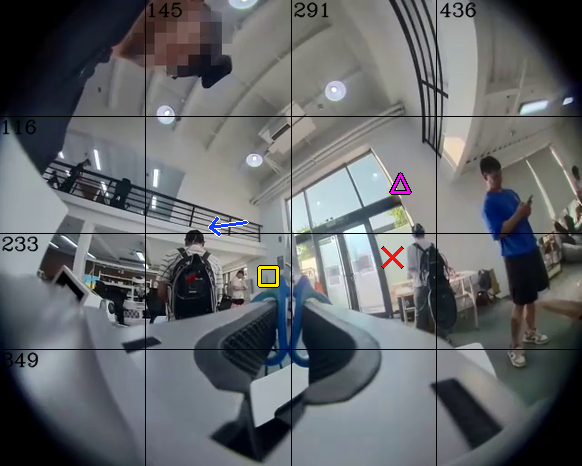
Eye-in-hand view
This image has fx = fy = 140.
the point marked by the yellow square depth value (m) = 4.72
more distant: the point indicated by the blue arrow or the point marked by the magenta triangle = point indicated by the blue arrow
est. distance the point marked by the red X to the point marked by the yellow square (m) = 3.85
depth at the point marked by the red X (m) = 2.81
